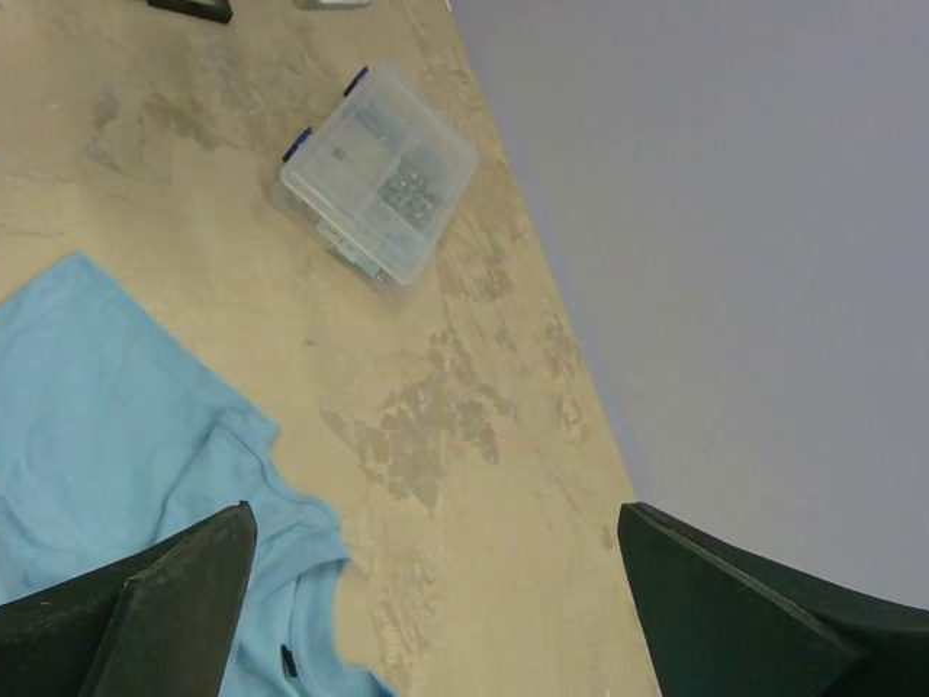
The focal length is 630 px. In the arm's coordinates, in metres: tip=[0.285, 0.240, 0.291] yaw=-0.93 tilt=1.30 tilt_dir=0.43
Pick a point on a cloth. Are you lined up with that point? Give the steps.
Cloth: at (57, 442)
Going straight down, the gripper lands at: (122, 617)
Gap right in the picture ≈ -0.053 m
Gap up in the picture ≈ 0.087 m
Picture right, in the arm's axes = (cos(yaw), sin(yaw)) = (cos(-0.93), sin(-0.93)) = (0.598, -0.802)
Picture up, in the arm's axes = (-sin(yaw), cos(yaw)) = (0.802, 0.598)
Move = gap right × picture right + gap up × picture up = -0.053 × (0.598, -0.802) + 0.087 × (0.802, 0.598) = (0.038, 0.095) m
Target = tip + move = (0.285, 0.240) + (0.038, 0.095) = (0.323, 0.335) m
Length of the move = √(0.038² + 0.095²) = 0.102 m
Lined up (within 0.02 m)? 0.102 ≥ 0.02, so no
